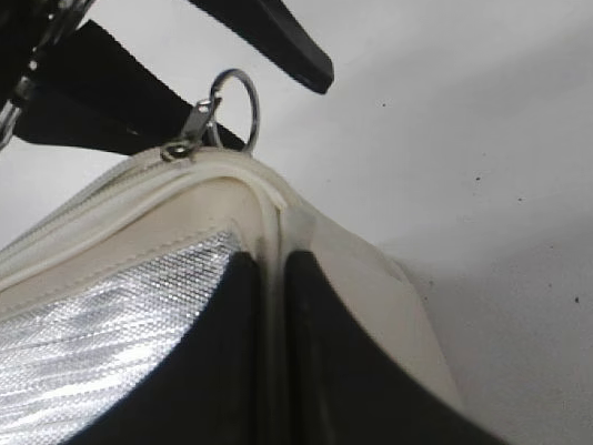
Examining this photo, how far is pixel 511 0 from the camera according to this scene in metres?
0.223

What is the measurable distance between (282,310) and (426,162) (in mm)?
137

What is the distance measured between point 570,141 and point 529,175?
18 mm

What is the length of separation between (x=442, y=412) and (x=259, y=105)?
0.729 ft

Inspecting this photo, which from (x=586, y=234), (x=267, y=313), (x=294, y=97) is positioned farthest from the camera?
(x=294, y=97)

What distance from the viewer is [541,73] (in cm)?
21.0

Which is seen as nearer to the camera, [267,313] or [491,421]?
[267,313]

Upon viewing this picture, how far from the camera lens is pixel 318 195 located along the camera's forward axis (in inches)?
9.53

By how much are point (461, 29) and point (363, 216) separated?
0.297ft

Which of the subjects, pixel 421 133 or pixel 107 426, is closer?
pixel 107 426

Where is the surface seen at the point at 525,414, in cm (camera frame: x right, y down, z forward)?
(7.4, 6.2, 18.5)

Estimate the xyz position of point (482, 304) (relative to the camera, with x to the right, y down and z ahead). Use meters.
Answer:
(0.066, 0.029, 0.199)

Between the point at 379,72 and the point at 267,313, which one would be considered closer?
the point at 267,313

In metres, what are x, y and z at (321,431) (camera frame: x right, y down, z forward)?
(0.003, 0.023, 0.063)

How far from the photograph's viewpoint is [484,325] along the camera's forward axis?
0.197 m

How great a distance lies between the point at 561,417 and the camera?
181 millimetres

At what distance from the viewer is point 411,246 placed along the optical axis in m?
0.216

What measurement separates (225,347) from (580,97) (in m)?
0.177

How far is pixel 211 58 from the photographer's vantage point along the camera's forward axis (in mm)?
296

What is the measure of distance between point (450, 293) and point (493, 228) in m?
0.029

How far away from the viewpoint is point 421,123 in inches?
8.94

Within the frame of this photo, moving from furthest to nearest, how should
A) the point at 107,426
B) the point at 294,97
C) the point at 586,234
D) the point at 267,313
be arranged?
the point at 294,97 → the point at 586,234 → the point at 267,313 → the point at 107,426

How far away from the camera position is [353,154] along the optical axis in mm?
239
